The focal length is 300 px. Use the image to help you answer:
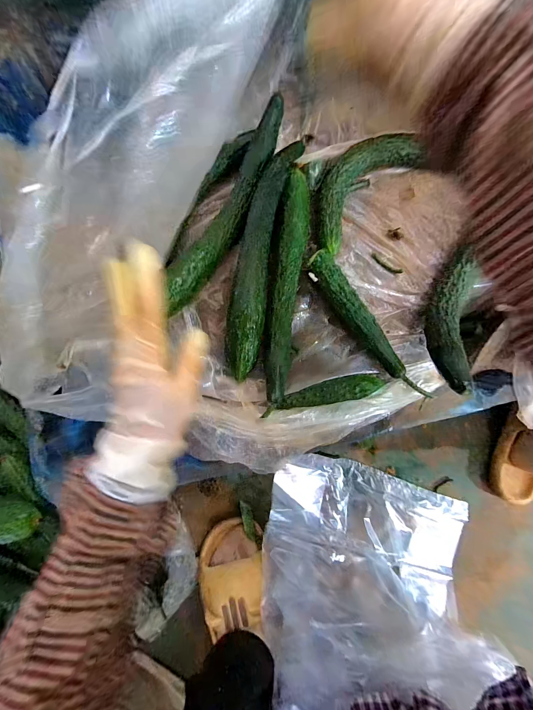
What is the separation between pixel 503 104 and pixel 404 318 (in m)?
0.249

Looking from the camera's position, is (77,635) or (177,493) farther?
(177,493)

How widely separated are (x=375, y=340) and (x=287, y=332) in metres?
0.103

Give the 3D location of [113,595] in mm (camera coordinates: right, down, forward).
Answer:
(-102, 160, 198)

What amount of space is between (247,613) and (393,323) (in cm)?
43.2

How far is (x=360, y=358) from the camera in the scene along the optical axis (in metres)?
0.349

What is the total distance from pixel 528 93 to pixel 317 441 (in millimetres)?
300

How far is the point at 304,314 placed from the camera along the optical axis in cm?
36.4

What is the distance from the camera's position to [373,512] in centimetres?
48.6

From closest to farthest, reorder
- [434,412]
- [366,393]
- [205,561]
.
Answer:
[366,393]
[434,412]
[205,561]

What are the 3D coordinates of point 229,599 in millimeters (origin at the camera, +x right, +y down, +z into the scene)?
(-50, 338, 409)

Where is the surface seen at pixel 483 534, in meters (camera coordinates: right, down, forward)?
(0.366, 0.303, 0.499)

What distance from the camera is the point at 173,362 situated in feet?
0.775

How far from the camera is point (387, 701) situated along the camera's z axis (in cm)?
39.1

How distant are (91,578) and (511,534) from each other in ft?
2.024

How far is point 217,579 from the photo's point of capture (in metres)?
0.423

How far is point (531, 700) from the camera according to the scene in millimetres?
310

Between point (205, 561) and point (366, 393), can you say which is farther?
point (205, 561)

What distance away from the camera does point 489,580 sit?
19.33 inches

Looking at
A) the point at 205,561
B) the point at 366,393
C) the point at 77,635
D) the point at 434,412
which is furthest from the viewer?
the point at 205,561

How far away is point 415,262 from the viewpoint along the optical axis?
1.219 ft

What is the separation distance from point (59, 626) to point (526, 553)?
0.654 m
